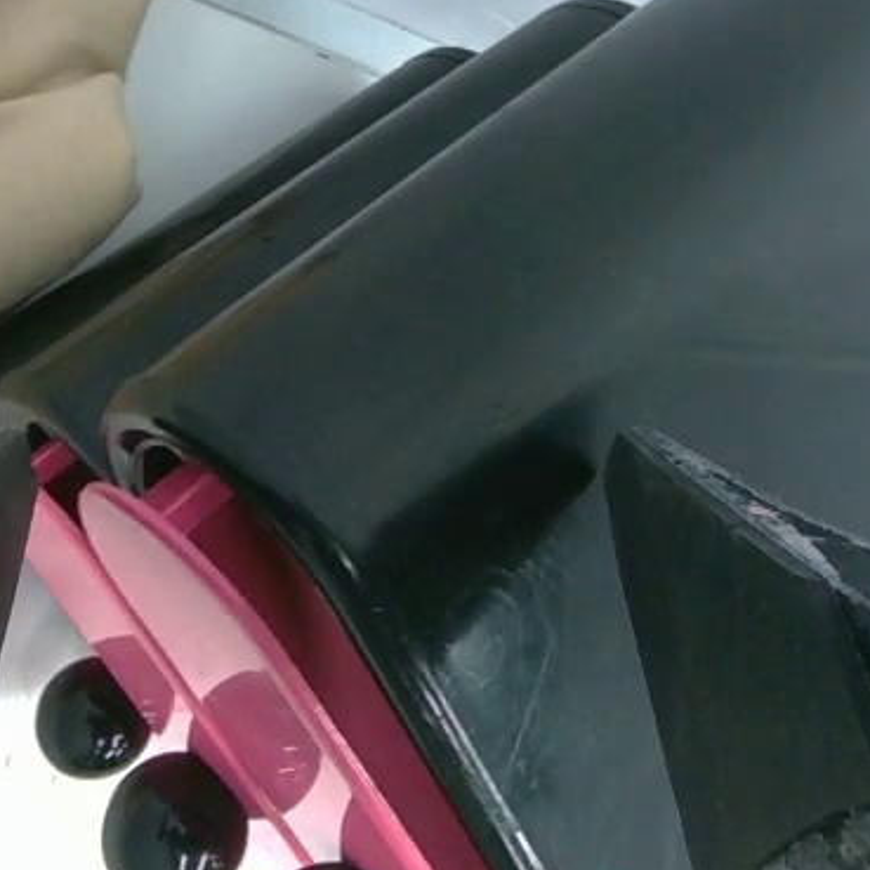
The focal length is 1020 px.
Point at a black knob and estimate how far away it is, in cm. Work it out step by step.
Position in the image: (178, 826)
Endpoints: (107, 815), (244, 815)
Apparent size = 244 − 107 = 137 px
Real size ≈ 2.8 cm
Distance = focal length × real size / apparent size = 1020 × 2.8 / 137 = 20.8 cm
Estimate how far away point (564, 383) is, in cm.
15.1
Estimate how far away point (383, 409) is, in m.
0.14
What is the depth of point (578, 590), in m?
0.15
